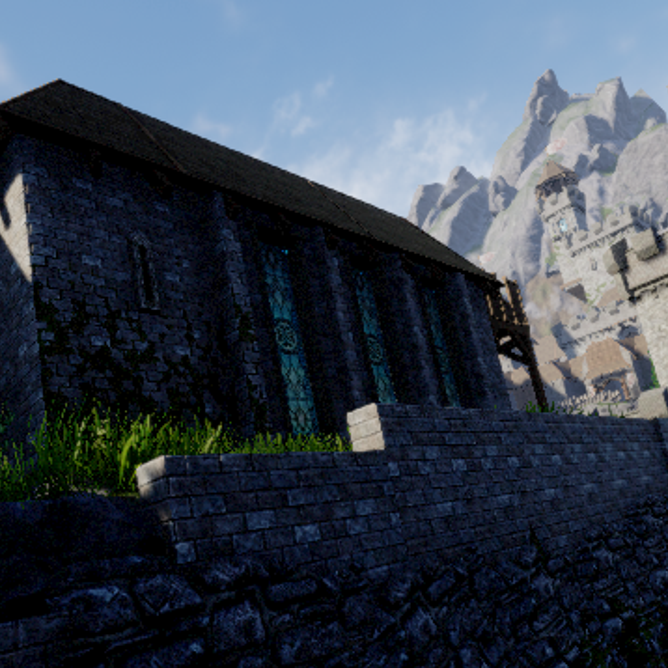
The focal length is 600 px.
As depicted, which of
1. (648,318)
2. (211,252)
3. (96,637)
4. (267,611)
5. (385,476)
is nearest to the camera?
(96,637)

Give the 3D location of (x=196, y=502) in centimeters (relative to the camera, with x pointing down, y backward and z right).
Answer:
(147, -496, -120)

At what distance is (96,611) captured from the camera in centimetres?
393

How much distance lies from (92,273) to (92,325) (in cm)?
100

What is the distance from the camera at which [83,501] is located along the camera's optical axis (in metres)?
4.55

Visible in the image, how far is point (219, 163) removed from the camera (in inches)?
584

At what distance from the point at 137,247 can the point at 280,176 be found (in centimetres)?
698

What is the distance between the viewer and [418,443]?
7.59 metres

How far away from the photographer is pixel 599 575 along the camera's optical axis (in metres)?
9.61

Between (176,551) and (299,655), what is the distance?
4.80 feet

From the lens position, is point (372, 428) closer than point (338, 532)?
No

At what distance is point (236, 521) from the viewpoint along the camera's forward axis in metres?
5.17

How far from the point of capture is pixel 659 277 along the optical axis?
4396 centimetres

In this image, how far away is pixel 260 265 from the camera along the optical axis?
1323cm

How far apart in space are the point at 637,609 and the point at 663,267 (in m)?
39.2

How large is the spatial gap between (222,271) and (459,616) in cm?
828

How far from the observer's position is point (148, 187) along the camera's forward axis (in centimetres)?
1223

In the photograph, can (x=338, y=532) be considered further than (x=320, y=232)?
No

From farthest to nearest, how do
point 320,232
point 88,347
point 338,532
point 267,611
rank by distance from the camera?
point 320,232 > point 88,347 > point 338,532 > point 267,611

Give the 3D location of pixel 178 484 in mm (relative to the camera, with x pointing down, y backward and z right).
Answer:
(1294, -4906, -1347)

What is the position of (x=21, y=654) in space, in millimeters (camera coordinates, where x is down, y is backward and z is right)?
(2122, -3544, -2090)

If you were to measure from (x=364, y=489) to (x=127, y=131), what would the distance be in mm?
9840

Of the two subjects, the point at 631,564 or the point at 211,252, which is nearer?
the point at 631,564
